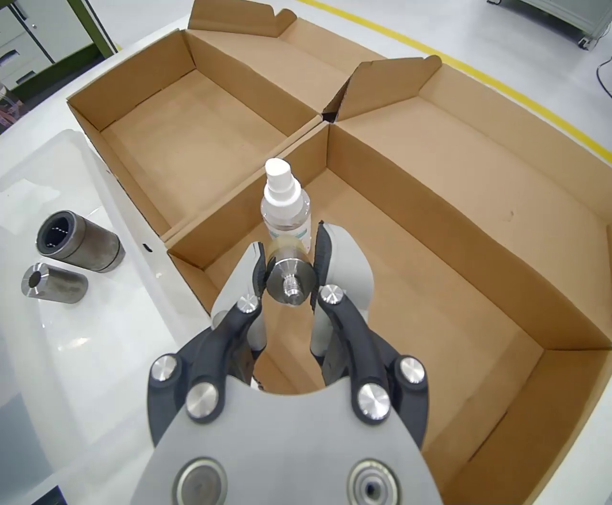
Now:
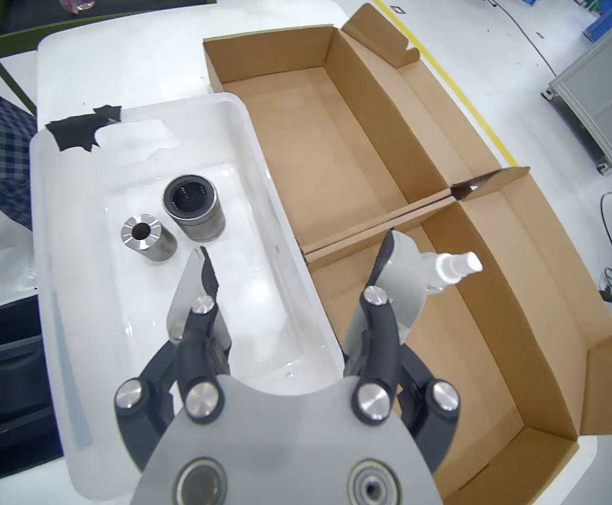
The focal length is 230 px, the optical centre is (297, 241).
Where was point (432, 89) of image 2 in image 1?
[316, 37]
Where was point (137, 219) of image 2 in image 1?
[34, 269]
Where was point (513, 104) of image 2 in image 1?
[460, 23]
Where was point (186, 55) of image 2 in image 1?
hidden
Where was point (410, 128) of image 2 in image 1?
[266, 78]
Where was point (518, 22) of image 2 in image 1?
out of view
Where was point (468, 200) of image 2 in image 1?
[350, 117]
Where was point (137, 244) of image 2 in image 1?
[34, 291]
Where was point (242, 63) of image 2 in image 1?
[113, 101]
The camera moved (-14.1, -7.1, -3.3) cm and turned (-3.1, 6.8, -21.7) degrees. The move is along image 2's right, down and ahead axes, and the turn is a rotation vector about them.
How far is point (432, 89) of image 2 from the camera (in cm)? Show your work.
Same point in image 1: (316, 37)
Lens distortion: too large to triangulate
Depth by eye ≈ 44.4 cm
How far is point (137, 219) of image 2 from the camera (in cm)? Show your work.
Same point in image 1: (34, 269)
Lens distortion: too large to triangulate
Depth by eye ≈ 22.7 cm
